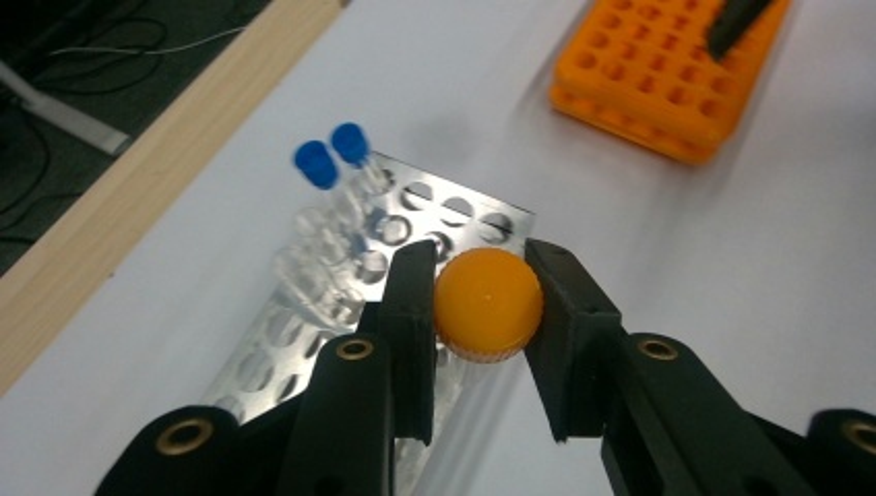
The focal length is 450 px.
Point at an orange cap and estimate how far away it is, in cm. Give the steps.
Position in the image: (488, 290)
Edges: (488, 249), (488, 360)
Size in the image = 360 - 249 = 111 px
Real size ≈ 2.3 cm
Depth = focal length * real size / size in the image = 450 * 2.3 / 111 = 9.3 cm
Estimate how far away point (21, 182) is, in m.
1.208
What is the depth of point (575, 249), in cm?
30.7
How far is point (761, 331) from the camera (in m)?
0.277
